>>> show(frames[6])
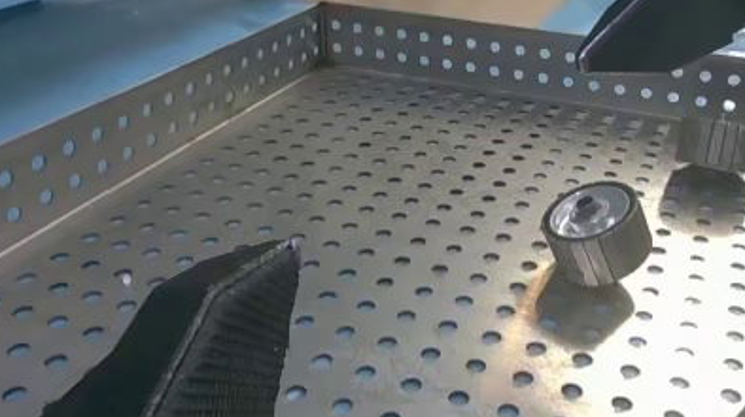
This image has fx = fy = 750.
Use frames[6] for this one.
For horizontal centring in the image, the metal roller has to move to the left.
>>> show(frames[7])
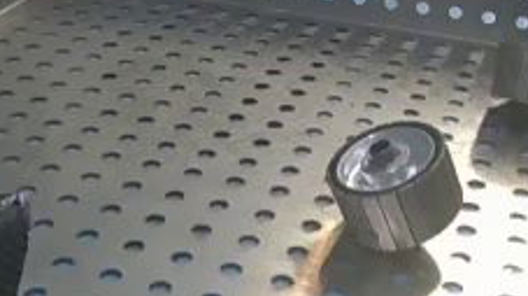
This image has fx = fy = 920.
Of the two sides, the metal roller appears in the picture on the right.
